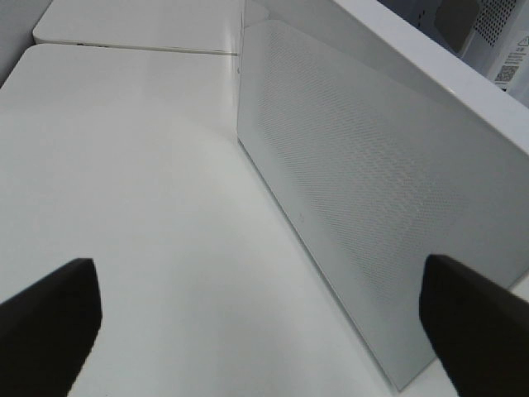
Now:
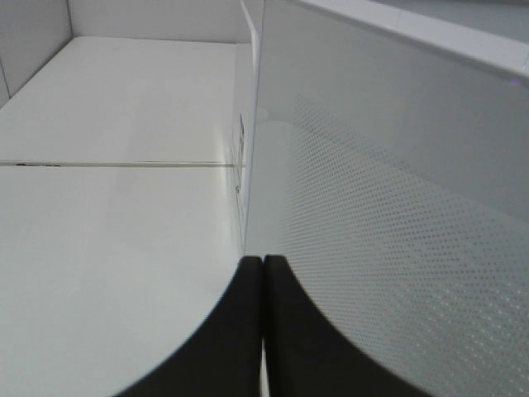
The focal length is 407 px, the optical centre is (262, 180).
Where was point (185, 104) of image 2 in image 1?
[201, 1]
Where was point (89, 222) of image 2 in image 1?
[135, 88]
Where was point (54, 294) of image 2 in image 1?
[119, 128]
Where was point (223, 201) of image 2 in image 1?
[228, 80]
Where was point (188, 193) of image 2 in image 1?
[203, 73]
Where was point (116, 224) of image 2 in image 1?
[153, 90]
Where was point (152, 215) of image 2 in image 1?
[178, 86]
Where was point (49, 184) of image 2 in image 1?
[102, 60]
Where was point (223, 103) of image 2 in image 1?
[233, 2]
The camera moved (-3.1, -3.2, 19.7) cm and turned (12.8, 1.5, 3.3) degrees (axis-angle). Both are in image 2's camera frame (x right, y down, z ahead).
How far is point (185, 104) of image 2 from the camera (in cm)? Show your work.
Match in image 1: (201, 1)
Lens distortion: small
Without the rotation = (201, 1) rotated by (-12.8, -1.5, -3.3) degrees = (187, 105)
Shift in x = 187 - 185 = 2 px, too small to triangulate
Estimated depth ~ 70.2 cm
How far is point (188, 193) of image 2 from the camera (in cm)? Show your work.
Match in image 1: (203, 73)
Lens distortion: small
Without the rotation = (203, 73) rotated by (-12.8, -1.5, -3.3) degrees = (191, 170)
Shift in y = 170 - 193 = -23 px
Pixels from centre = 170 - 180 = -10 px
Depth = (focal length * move down - pixels from centre * move ahead) / shift = (407 * (-3.2) - (-10) * 19.7) / (-23) = (-1302.4 - (-197)) / (-23) = -1105.4 / (-23) = 48.1 cm
